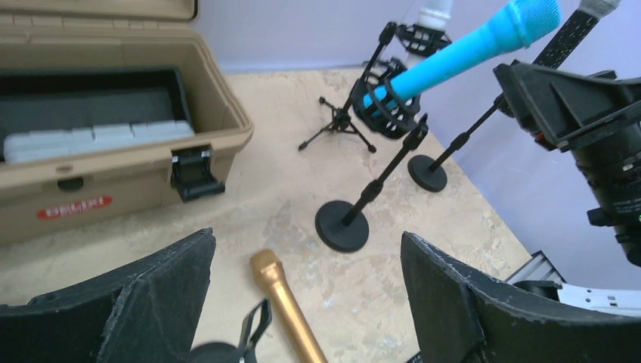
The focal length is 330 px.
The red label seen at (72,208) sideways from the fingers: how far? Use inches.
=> left: 12.3
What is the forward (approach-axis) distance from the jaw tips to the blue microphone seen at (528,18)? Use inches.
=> 9.3
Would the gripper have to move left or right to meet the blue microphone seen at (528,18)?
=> right
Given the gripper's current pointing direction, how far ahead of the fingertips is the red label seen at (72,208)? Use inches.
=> 6.6
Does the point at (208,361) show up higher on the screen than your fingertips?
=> no
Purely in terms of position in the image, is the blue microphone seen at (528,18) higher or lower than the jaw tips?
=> higher
